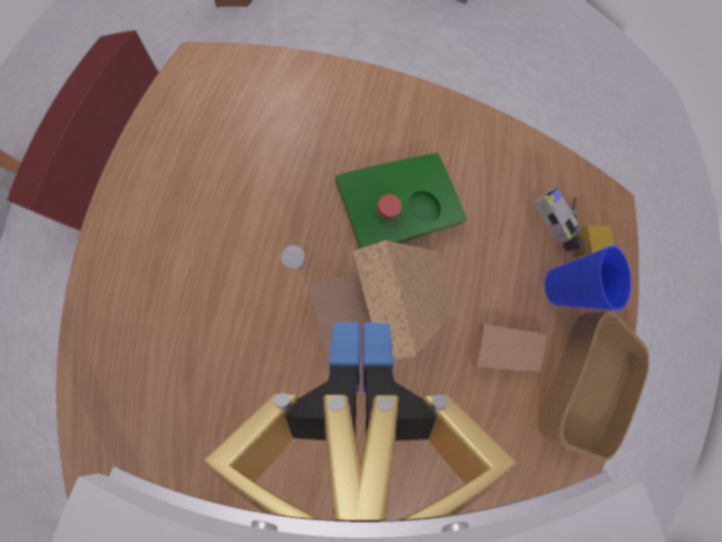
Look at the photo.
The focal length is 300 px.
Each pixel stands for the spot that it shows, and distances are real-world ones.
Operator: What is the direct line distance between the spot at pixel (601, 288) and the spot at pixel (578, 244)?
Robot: about 0.12 m
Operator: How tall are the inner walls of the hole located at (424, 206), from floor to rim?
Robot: about 0.01 m
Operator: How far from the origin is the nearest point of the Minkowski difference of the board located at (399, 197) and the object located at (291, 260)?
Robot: about 0.06 m
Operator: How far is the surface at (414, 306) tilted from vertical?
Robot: about 35°
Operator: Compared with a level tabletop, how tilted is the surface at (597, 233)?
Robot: about 0°
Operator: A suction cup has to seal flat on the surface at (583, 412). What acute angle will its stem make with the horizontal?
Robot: about 90°
